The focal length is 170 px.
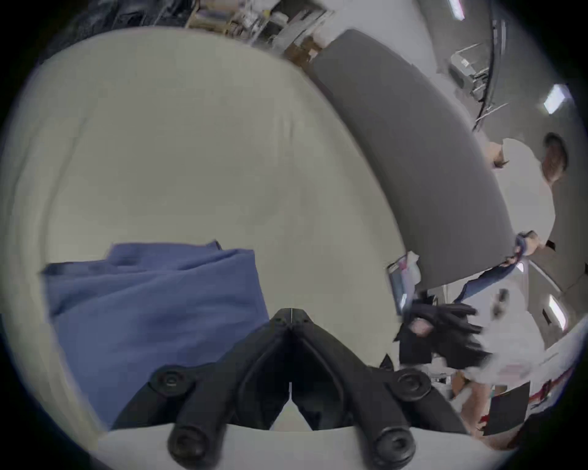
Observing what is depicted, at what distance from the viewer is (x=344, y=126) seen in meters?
0.73

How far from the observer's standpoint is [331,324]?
0.867 ft

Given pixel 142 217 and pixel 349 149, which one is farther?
pixel 349 149

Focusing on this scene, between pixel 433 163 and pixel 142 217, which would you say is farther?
pixel 433 163

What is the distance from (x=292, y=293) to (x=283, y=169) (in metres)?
0.23

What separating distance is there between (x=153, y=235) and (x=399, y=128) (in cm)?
84.2

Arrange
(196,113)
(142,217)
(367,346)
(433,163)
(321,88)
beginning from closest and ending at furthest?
(142,217)
(196,113)
(367,346)
(433,163)
(321,88)

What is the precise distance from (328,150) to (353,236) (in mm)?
288

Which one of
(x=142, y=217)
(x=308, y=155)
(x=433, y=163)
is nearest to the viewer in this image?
(x=142, y=217)

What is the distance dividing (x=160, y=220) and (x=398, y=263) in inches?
24.84

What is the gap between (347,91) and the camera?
66.3cm

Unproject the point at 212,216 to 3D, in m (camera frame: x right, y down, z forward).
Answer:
(-0.104, -0.024, 0.204)

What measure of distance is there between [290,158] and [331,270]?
0.798 feet

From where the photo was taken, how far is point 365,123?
2.149 ft

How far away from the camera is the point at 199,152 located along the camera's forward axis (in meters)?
0.22

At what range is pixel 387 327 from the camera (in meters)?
0.37

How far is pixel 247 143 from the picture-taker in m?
0.28

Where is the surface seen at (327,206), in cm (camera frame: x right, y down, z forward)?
(7.2, -6.6, 37.5)

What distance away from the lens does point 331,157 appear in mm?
487

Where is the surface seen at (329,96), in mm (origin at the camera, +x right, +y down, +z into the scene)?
(193, -767, 748)

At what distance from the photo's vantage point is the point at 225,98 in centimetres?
28.9

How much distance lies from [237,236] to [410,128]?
0.76 metres

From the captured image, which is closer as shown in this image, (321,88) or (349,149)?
(349,149)
